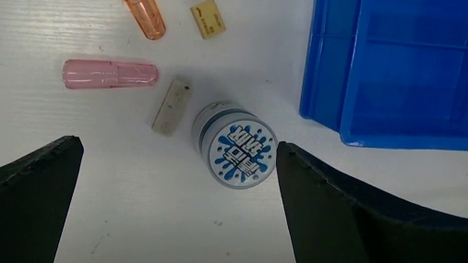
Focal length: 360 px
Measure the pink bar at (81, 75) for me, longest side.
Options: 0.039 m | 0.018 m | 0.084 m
0.084 m
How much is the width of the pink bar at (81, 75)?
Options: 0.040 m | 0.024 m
0.024 m
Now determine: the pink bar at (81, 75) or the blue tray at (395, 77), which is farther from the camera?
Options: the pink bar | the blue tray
the blue tray
